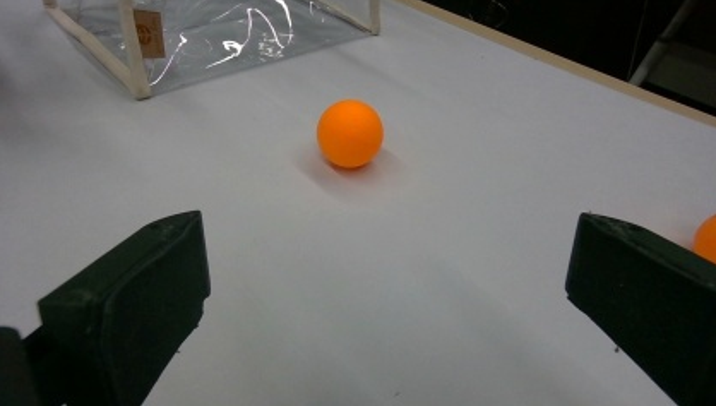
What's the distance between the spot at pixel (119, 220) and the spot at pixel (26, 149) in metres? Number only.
0.090
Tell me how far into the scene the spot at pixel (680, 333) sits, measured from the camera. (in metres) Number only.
0.066
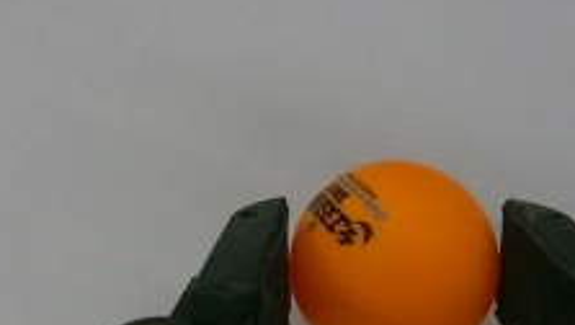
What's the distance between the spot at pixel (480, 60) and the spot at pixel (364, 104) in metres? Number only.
0.039
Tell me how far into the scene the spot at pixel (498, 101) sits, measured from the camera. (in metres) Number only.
0.158
